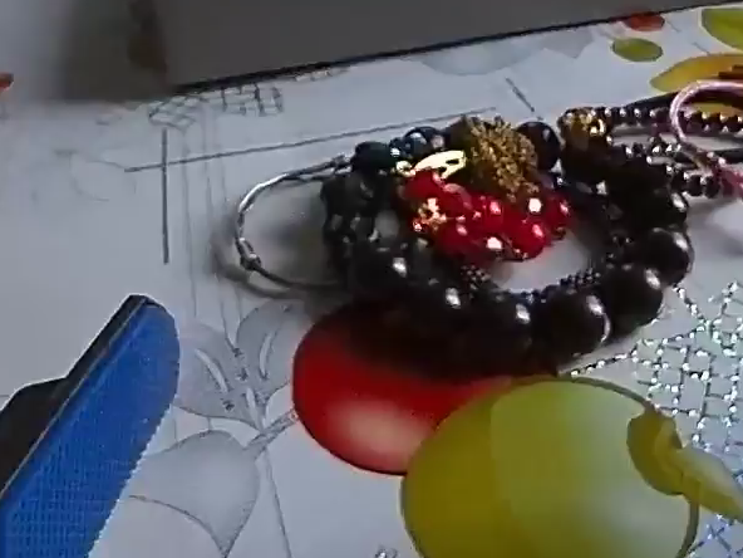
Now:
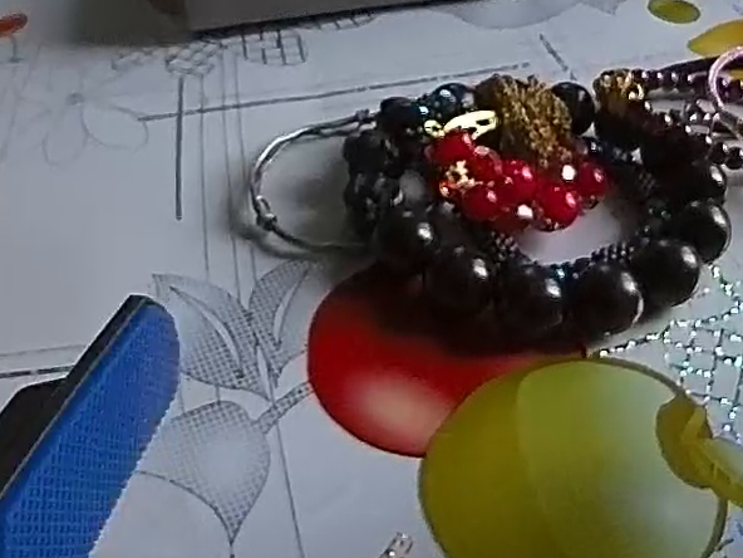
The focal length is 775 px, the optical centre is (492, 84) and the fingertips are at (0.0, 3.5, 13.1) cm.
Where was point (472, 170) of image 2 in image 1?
[443, 206]
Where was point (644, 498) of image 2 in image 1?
[617, 505]
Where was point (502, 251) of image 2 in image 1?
[474, 282]
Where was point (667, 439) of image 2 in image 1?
[637, 450]
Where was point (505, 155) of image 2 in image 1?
[474, 191]
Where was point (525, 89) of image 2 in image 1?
[492, 130]
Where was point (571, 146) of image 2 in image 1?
[538, 181]
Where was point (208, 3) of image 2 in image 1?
[188, 58]
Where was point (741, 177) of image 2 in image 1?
[703, 204]
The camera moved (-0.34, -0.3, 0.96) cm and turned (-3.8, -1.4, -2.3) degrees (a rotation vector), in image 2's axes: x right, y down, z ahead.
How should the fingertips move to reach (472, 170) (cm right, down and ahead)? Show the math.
Match in image 1: (443, 206)
Lens distortion: small
With the camera's turn undone = (443, 206) rotated by (3.8, 1.4, 2.3) degrees = (459, 152)
Shift in y = 152 − 170 = -18 px
Pixels from centre = 152 − 84 = 68 px
Depth = (focal length × move down − pixels from centre × move ahead) / shift = (775 × (-0.3) − 68 × 0.96) / (-18) = (-232.5 − 65.28) / (-18) = -297.78 / (-18) = 16.5 cm
Right of the camera = (x − centre x) × depth / focal length = (472 − 492) × 16.5 / 775 = -0.4 cm
Down from the camera = (y − centre y) × depth / focal length = (170 − 84) × 16.5 / 775 = 1.8 cm
From the fingertips = (right, down, depth) − fingertips = (-0.4, 1.8, 16.5) − (0.0, 3.5, 13.1) = (-0.4, -1.7, 3.4) cm
If I closed now, would that point be between the fingertips? no
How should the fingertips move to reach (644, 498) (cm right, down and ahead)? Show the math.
Match in image 1: (617, 505)
Lens distortion: noticeable, but triangulation still works here
With the camera's turn undone = (617, 505) rotated by (3.8, 1.4, 2.3) degrees = (617, 447)
Shift in y = 447 − 498 = -51 px
Pixels from centre = 447 − 84 = 363 px
Depth = (focal length × move down − pixels from centre × move ahead) / shift = (775 × (-0.3) − 363 × 0.96) / (-51) = (-232.5 − 348.48) / (-51) = -580.98 / (-51) = 11.4 cm
Right of the camera ≈ 2.5 cm
Down from the camera ≈ 6.9 cm
From the fingertips = (right, down, depth) − fingertips = (2.5, 6.9, 11.4) − (0.0, 3.5, 13.1) = (2.5, 3.4, -1.7) cm
If I closed now, would that point be between the fingertips? no
